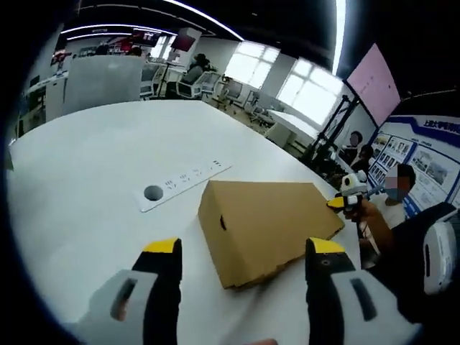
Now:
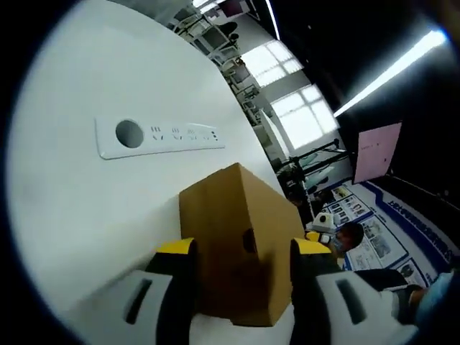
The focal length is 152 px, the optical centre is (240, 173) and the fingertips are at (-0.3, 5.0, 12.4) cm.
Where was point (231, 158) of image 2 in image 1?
[239, 172]
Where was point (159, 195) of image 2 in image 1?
[182, 220]
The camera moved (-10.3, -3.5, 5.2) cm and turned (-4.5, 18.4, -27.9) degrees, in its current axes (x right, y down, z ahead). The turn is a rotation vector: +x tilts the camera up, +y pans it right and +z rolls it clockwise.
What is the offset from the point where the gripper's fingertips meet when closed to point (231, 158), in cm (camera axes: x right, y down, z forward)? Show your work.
In image 1: (239, 172)
Lens distortion: small
Corrected for the turn = (239, 172) rotated by (4.5, -18.4, 27.9) degrees = (194, 147)
Parallax in x = 194 - 231 = -37 px
Pixels from centre = 194 - 240 = -46 px
Depth = (focal length · move right - pixels from centre · move ahead) / parallax = (152 · (-10.3) - (-46) · 5.2) / (-37) = (-1565.6 - (-239.2)) / (-37) = -1326.4 / (-37) = 35.8 cm
Right of the camera = (x - centre x) · depth / focal length = (231 - 240) · 35.8 / 152 = -2.1 cm
Down from the camera = (y - centre y) · depth / focal length = (158 - 173) · 35.8 / 152 = -3.5 cm
From the fingertips = (right, down, depth) - fingertips = (-2.1, -3.5, 35.8) - (-0.3, 5.0, 12.4) = (-1.8, -8.5, 23.4) cm
Would closing now pinch that exact spot? no
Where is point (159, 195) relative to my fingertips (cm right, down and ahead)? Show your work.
In image 1: (182, 220)
Lens distortion: large, but it has little effect on this depth
Corrected for the turn = (182, 220) rotated by (4.5, -18.4, 27.9) degrees = (102, 164)
Parallax in x = 102 - 159 = -57 px
Pixels from centre = 102 - 240 = -138 px
Depth = (focal length · move right - pixels from centre · move ahead) / parallax = (152 · (-10.3) - (-138) · 5.2) / (-57) = (-1565.6 - (-717.6)) / (-57) = -848 / (-57) = 14.9 cm
Right of the camera ≈ -8.9 cm
Down from the camera ≈ 2.3 cm
From the fingertips = (right, down, depth) - fingertips = (-8.9, 2.3, 14.9) - (-0.3, 5.0, 12.4) = (-8.6, -2.7, 2.5) cm
Would closing now pinch that exact spot? no
